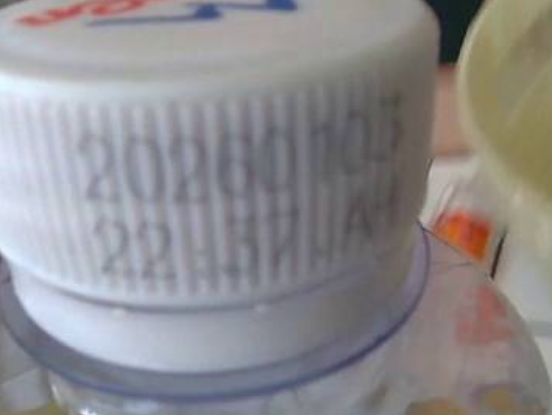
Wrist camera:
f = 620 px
The camera is separated from the surface at (540, 13) by twelve inches.
Of the surface at (446, 88) and the surface at (468, 234), the one with the larger depth is the surface at (446, 88).
The distance between the camera and the surface at (535, 74) comes out to thirteen inches.
From the lens, the surface at (504, 0) is about twelve inches away.
The photo places the surface at (487, 203) at a depth of twenty-three inches.
The segment joining the surface at (535, 74) and the surface at (540, 13) has a length of one inch.
